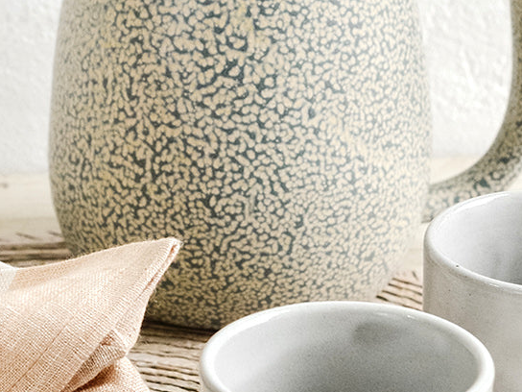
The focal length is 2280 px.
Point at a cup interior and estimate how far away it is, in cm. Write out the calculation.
Position in the image: (343, 362)
Opposite edges: (204, 359), (486, 359)
Size in pixels = 486 − 204 = 282 px
True size ≈ 8.6 cm
Distance from the camera = focal length × true size / size in pixels = 2280 × 8.6 / 282 = 69.5 cm
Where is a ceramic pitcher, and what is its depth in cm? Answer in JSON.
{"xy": [260, 53], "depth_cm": 81.3}
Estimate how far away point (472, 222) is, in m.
0.763
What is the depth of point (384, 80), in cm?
83.4
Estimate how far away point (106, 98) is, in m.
0.839
